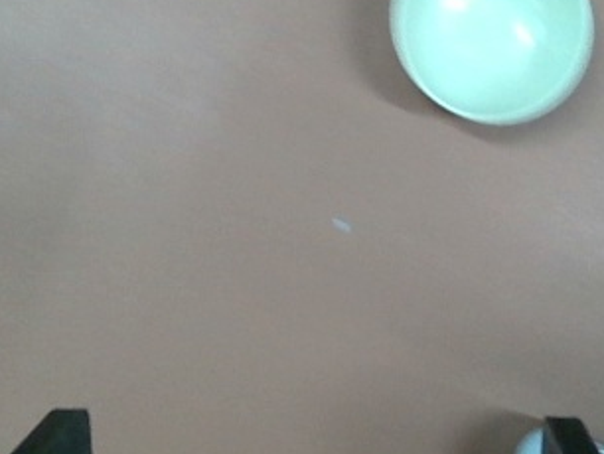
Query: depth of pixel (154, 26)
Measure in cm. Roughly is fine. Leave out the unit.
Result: 56
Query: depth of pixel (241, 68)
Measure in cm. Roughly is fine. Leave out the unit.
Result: 56
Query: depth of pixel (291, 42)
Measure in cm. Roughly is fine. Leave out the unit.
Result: 56
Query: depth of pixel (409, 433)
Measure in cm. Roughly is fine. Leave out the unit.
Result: 57
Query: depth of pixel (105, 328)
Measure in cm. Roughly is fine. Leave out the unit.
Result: 57
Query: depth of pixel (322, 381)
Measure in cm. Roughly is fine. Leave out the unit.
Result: 57
